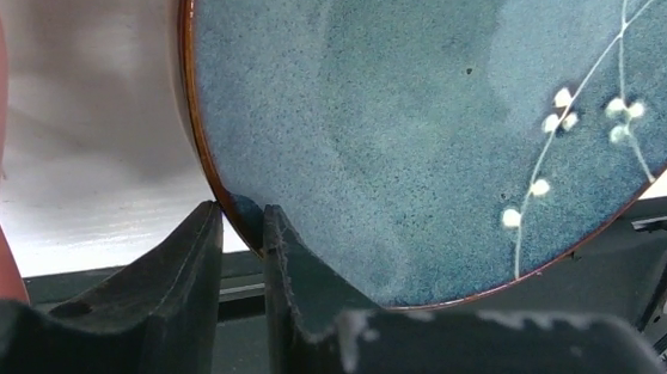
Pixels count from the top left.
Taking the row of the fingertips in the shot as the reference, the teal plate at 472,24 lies above it.
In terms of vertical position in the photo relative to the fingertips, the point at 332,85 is further up.
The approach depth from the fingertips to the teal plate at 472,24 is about 2.1 inches.
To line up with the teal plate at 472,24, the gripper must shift right.
